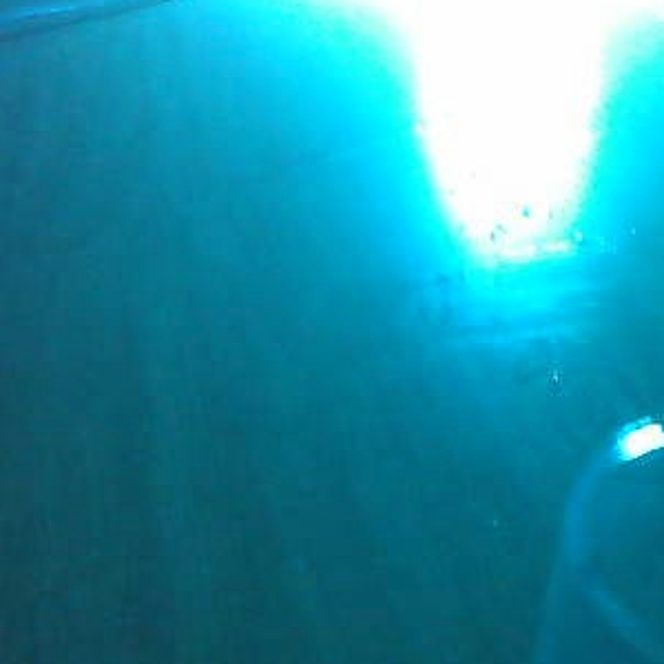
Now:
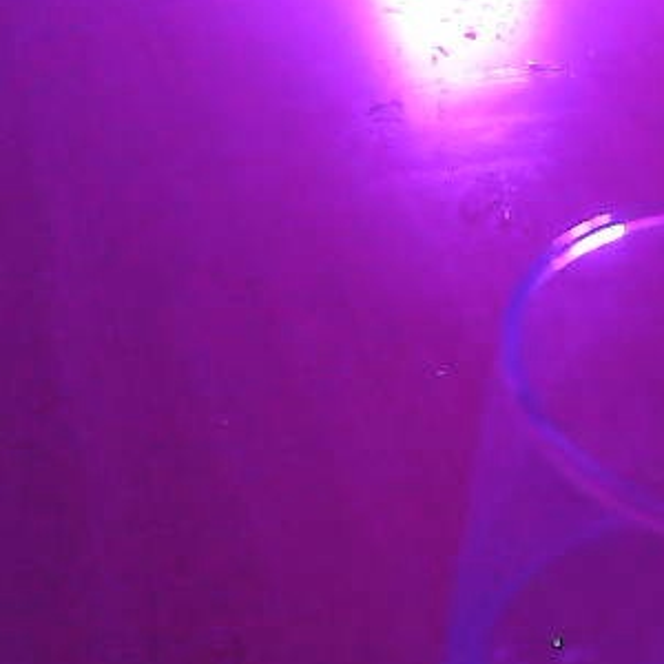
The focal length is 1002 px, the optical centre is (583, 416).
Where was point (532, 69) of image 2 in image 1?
[581, 245]
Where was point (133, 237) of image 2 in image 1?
[224, 396]
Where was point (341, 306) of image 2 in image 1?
[407, 460]
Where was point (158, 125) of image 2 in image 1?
[248, 295]
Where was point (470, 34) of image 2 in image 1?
[525, 213]
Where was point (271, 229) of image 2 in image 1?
[345, 389]
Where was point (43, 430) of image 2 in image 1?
[140, 571]
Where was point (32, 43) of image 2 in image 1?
[139, 221]
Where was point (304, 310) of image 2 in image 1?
[373, 464]
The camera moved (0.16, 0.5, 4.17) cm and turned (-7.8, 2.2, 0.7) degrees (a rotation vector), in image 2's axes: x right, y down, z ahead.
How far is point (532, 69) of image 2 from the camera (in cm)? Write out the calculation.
In image 1: (581, 245)
Lens distortion: small
Without the rotation = (581, 245) rotated by (7.8, -2.2, -0.7) degrees = (539, 100)
Disparity in y = 100 - 69 = 31 px
Pixels from centre = 100 - 416 = -316 px
Depth = (focal length * move down - pixels from centre * move ahead) / disparity = (1002 * 0.5 - (-316) * 4.17) / 31 = (501 - (-1317.72)) / 31 = 1818.72 / 31 = 58.7 cm
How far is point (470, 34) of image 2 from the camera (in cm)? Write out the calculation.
In image 1: (525, 213)
Lens distortion: small
Without the rotation = (525, 213) rotated by (7.8, -2.2, -0.7) degrees = (480, 66)
Disparity in y = 66 - 34 = 32 px
Pixels from centre = 66 - 416 = -350 px
Depth = (focal length * move down - pixels from centre * move ahead) / disparity = (1002 * 0.5 - (-350) * 4.17) / 32 = (501 - (-1459.5)) / 32 = 1960.5 / 32 = 61.3 cm
